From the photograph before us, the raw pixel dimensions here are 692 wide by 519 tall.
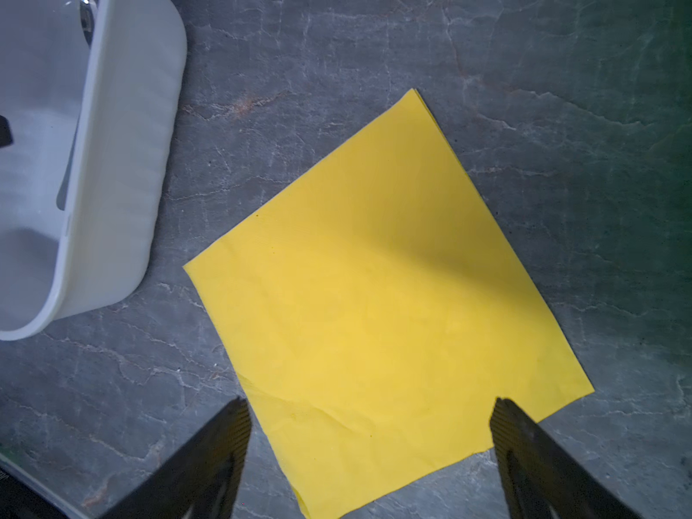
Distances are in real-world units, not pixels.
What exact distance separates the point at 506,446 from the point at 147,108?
25.5cm

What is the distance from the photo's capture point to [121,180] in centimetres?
19.6

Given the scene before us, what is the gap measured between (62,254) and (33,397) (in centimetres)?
19.9

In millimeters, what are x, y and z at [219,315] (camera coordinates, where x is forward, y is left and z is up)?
(224, 91, -38)

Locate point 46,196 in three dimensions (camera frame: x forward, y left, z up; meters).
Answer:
(0.270, 0.254, 0.051)

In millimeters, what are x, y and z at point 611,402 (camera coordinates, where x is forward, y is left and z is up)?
(155, -151, -76)

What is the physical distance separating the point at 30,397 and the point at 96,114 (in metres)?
0.264

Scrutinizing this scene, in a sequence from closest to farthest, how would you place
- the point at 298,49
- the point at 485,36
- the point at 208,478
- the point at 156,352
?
the point at 208,478, the point at 485,36, the point at 298,49, the point at 156,352

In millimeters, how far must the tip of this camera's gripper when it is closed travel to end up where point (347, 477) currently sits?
138

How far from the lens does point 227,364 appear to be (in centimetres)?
22.7

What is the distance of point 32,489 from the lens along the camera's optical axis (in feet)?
0.955

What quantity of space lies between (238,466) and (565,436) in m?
0.178

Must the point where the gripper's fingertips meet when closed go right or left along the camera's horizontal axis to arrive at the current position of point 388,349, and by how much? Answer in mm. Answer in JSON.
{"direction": "right", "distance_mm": 21}

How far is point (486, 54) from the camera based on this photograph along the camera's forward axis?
0.166 metres

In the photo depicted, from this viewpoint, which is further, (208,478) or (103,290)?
(103,290)

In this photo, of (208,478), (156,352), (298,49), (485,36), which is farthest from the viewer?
(156,352)

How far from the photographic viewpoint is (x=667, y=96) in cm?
14.1

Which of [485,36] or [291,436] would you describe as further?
[291,436]

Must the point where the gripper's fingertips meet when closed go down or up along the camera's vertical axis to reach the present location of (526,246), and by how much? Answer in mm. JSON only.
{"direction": "up", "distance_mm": 55}

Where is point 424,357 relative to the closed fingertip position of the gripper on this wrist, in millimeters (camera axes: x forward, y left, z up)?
(87, -43, -10)

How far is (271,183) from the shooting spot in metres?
0.211

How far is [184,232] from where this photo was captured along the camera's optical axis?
234 mm

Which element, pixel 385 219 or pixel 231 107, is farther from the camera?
pixel 231 107

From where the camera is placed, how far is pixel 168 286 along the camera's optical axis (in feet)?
0.787

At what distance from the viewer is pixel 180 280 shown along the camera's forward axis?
0.777ft

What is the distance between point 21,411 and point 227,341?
0.741 feet

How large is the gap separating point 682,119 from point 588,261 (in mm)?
85
